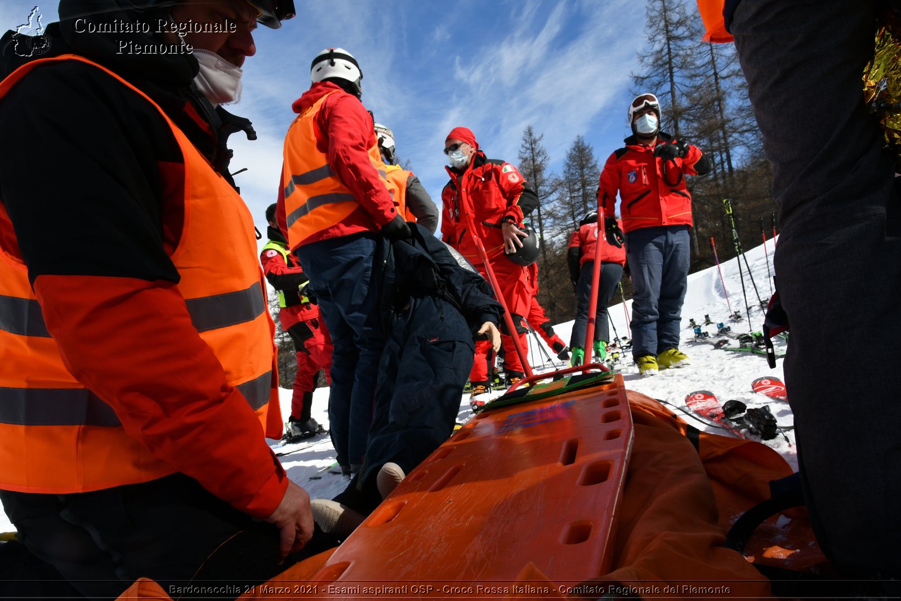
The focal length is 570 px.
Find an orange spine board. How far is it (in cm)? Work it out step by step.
Pixel: (501, 502)
Endpoints: (320, 588), (630, 437)
Span in the image = √((630 − 320)² + (588 − 437)²) = 345 px
Physical span ≈ 64.2 cm
Distance = focal length × physical span ÷ span in the image = 570 × 64.2 ÷ 345 = 106.1 cm
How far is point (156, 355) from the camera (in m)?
0.922
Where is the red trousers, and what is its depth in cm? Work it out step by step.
Pixel: (517, 311)
Endpoints: (486, 380), (513, 263)
Span in the image = √((513 − 486)² + (380 − 263)²) = 120 px
Physical span ≈ 82.4 cm
Distance = focal length × physical span ÷ span in the image = 570 × 82.4 ÷ 120 = 391.4 cm
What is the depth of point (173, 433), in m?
0.929
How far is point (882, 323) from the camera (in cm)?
84.6
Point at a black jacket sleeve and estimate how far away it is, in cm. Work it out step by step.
Pixel: (463, 284)
Endpoints: (417, 225), (495, 324)
Span in the image = √((495 − 417)² + (324 − 225)²) = 126 px
Physical span ≈ 45.0 cm
Distance = focal length × physical span ÷ span in the image = 570 × 45.0 ÷ 126 = 203.6 cm
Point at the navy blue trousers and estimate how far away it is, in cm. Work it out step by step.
Pixel: (349, 333)
Endpoints: (342, 238), (358, 463)
Span in the image = √((358 − 342)² + (463 − 238)²) = 226 px
Physical span ≈ 82.1 cm
Distance = focal length × physical span ÷ span in the image = 570 × 82.1 ÷ 226 = 207.1 cm
